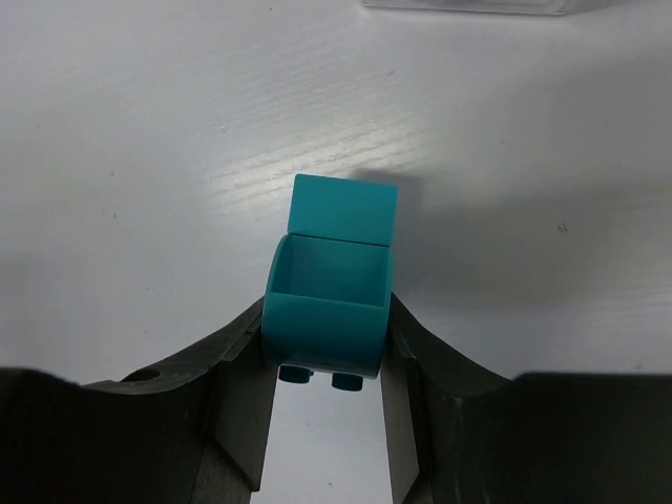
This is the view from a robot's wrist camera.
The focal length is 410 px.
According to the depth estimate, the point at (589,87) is 14cm from the camera.
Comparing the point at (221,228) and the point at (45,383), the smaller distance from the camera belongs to the point at (45,383).
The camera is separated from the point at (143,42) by 18cm.
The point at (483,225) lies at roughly 16cm from the camera.
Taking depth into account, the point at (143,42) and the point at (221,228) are 9cm apart.
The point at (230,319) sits 19cm from the camera.
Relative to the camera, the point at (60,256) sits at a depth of 21cm.
